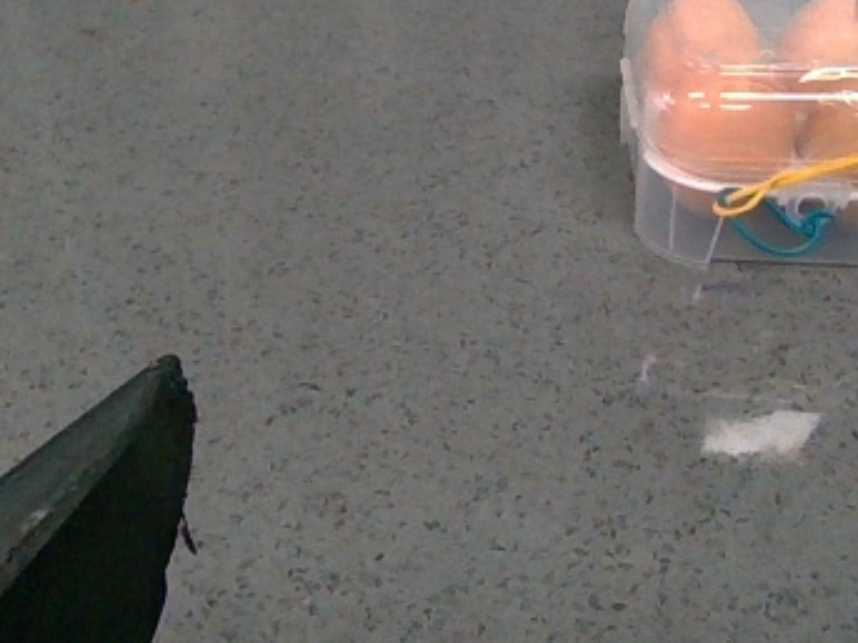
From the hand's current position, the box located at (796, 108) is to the right.
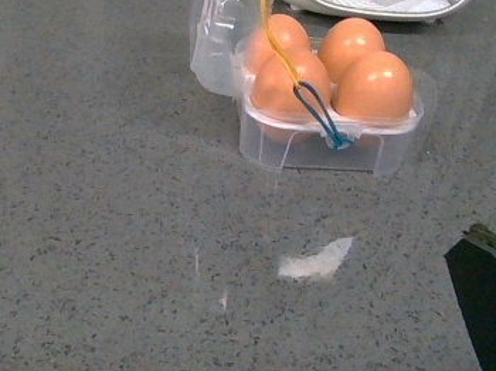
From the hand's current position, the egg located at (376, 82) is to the right.
